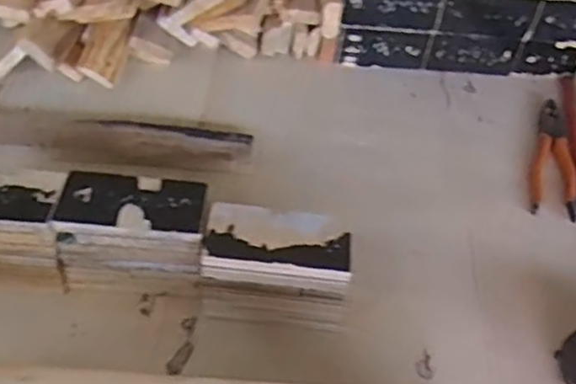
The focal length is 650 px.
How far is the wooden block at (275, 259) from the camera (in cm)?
55.5
